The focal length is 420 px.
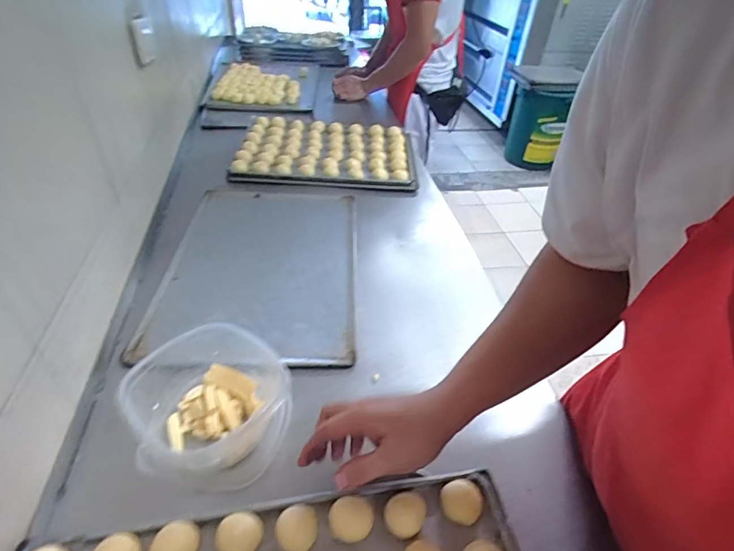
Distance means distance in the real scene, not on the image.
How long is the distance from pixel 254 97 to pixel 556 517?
1410 mm

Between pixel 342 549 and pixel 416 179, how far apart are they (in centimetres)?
81.2

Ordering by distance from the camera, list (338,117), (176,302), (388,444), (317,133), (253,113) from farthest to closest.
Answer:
1. (338,117)
2. (253,113)
3. (317,133)
4. (176,302)
5. (388,444)

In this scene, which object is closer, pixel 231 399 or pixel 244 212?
pixel 231 399

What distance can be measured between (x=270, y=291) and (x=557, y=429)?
1.561 feet

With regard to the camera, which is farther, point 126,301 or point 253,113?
point 253,113

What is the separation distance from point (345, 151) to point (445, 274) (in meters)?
0.521

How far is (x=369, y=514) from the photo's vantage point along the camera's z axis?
15.93 inches

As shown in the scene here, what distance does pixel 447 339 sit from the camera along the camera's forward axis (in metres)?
0.656

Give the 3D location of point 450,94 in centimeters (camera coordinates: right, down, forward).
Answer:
(30.6, -66.4, 153.6)

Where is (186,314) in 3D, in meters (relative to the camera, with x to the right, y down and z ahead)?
(-0.289, 0.062, 0.669)

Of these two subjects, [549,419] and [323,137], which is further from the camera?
[323,137]

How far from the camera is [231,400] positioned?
0.519m

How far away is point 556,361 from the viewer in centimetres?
40.2

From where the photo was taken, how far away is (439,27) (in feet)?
4.210

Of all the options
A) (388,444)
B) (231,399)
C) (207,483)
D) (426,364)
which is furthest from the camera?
(426,364)

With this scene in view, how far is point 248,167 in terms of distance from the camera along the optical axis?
3.384 ft

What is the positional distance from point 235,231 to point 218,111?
27.39 inches

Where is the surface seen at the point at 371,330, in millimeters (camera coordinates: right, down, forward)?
(7, 87, 656)

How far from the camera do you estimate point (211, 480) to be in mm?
453

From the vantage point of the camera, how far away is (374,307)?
699 millimetres

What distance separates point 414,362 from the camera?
611mm

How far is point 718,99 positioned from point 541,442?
0.445 metres
